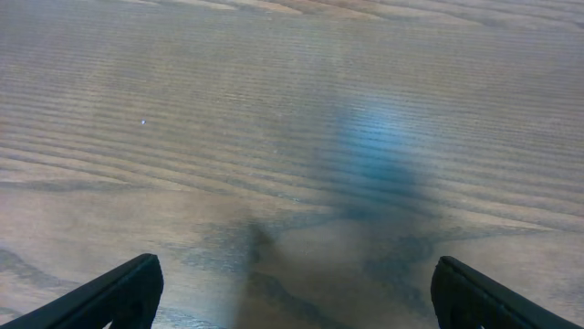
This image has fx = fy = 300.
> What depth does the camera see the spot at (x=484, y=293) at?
The depth is 7.0cm.
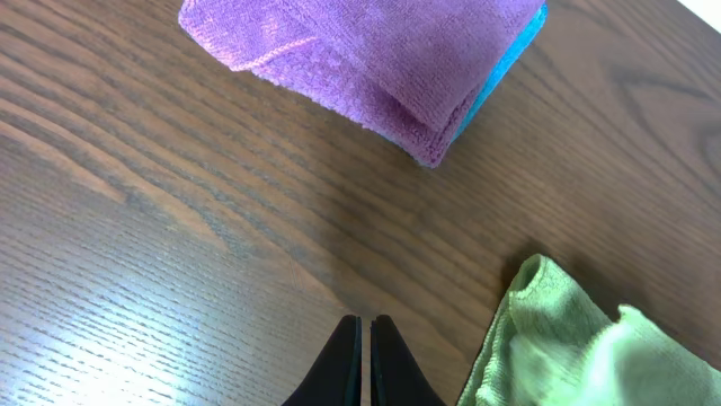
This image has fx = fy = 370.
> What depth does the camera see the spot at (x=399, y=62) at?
The depth is 16.4cm.
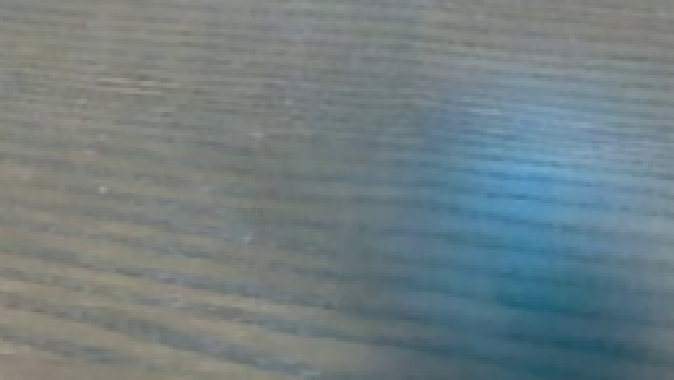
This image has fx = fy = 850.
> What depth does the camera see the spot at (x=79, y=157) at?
The depth is 21.6cm.
